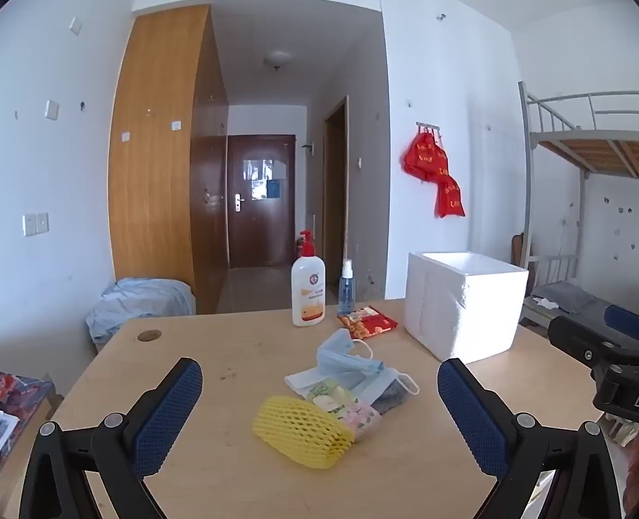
Which is farther away in this picture, the point at (381,368) or the point at (175,218)? -> the point at (175,218)
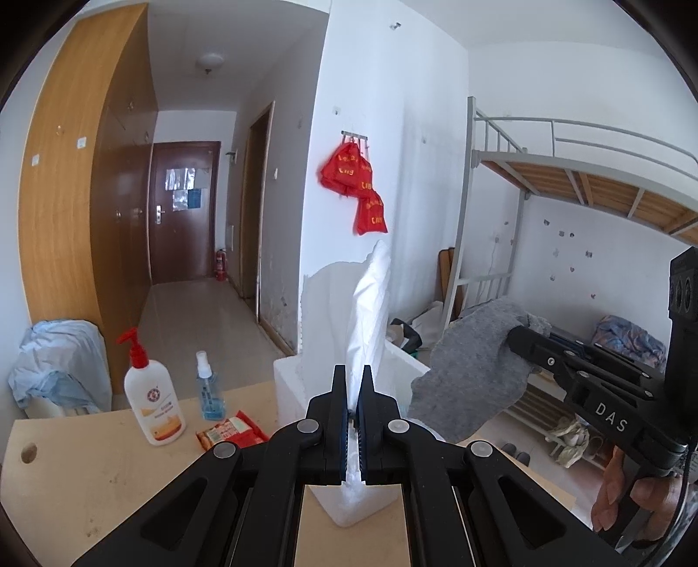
Which is farther away in this picture, the point at (252,367) or the point at (299,237)? -> the point at (252,367)
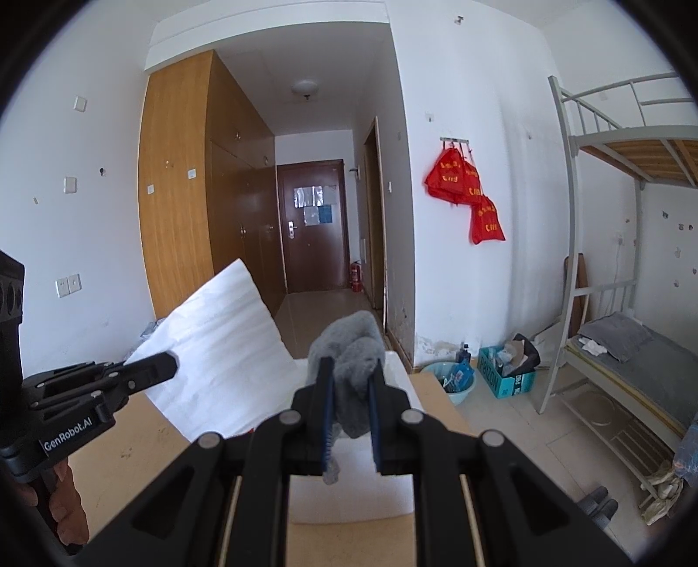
Which is farther away in this picture, the point at (559,196) or the point at (124,236)? -> the point at (559,196)
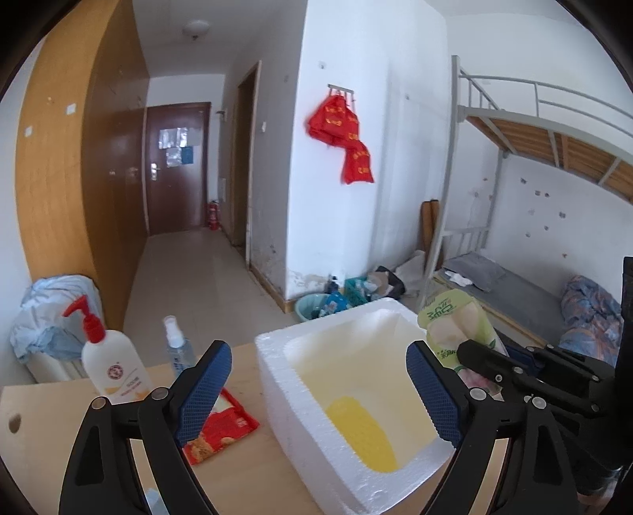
Which is farther away in this picture, the point at (374,196) or the point at (386,238)? -> the point at (386,238)
